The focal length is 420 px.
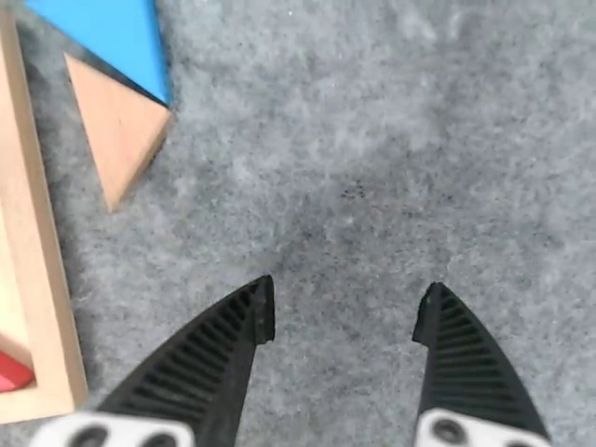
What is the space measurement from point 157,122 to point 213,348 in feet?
0.225

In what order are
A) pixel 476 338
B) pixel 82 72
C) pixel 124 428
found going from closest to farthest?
pixel 124 428 → pixel 476 338 → pixel 82 72

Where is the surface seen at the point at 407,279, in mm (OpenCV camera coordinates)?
(33, 19, 139)

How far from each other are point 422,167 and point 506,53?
0.045 metres

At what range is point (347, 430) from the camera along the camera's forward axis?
0.465 feet

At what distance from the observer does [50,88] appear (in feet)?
0.424

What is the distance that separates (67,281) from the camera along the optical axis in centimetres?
13.5

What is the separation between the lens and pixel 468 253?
0.458 ft

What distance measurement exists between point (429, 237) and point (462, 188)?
0.019 meters

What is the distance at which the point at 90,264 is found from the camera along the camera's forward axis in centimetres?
13.5

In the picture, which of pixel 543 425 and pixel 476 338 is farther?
pixel 476 338

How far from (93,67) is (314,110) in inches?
2.72

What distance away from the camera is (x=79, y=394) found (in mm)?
132

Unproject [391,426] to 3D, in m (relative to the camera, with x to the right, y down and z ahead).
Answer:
(0.029, 0.068, 0.142)

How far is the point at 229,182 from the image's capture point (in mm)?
134

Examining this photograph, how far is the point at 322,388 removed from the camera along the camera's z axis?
140 millimetres

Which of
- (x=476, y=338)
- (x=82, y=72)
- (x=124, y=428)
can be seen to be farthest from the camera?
(x=82, y=72)

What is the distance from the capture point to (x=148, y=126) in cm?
12.4

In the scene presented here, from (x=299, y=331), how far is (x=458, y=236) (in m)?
0.061

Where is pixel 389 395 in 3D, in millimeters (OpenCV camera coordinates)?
(28, 58, 142)

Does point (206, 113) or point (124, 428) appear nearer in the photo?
point (124, 428)

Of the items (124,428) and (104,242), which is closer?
(124,428)

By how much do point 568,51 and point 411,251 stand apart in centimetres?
8.2
